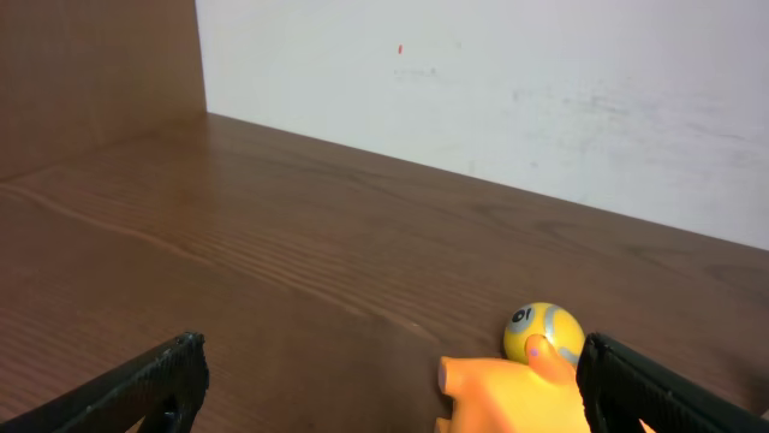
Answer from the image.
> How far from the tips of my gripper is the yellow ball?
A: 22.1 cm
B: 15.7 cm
A
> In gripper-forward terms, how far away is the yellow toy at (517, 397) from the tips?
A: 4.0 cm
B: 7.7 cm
B
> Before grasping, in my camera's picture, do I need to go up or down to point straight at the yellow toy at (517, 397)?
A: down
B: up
A
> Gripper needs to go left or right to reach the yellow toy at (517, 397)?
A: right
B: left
A
